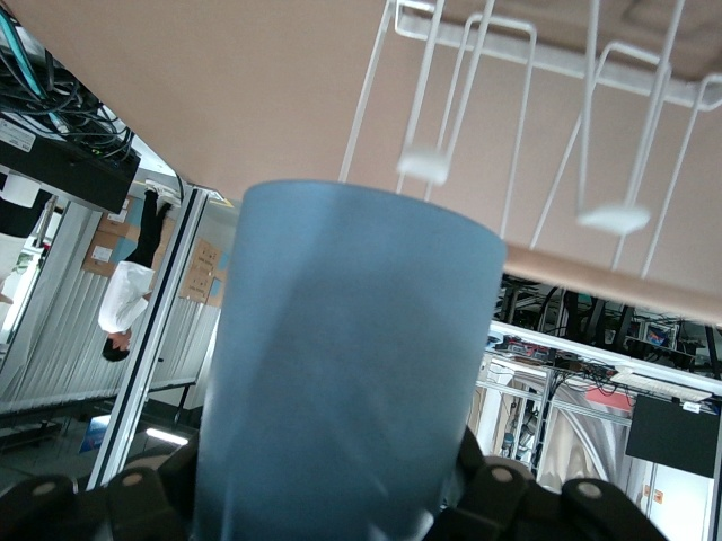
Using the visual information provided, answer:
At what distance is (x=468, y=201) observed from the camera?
0.608m

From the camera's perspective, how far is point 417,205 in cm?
10.5

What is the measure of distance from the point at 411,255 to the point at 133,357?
35.59 inches

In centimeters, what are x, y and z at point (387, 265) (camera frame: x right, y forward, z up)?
(0.5, 10.5, 0.2)

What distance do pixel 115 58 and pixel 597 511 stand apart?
1.903 ft

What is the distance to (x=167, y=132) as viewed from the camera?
25.91 inches

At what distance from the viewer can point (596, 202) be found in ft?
1.667

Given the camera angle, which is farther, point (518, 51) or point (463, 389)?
point (518, 51)

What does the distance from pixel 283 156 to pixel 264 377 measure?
0.560m

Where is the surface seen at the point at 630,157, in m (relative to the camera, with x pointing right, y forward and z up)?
(0.248, 0.405, 0.110)

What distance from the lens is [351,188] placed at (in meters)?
0.104

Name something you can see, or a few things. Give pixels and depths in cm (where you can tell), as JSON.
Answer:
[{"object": "white wire prongs", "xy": [428, 166]}, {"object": "cup", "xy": [344, 373], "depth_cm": 10.5}]

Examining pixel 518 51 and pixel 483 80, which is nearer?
pixel 518 51

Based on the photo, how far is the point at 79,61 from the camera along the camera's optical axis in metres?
0.509

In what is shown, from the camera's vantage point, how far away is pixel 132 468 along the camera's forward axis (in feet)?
0.371

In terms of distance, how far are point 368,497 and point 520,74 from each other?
1.096 ft

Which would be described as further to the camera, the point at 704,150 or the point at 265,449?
the point at 704,150

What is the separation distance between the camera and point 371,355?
0.346ft
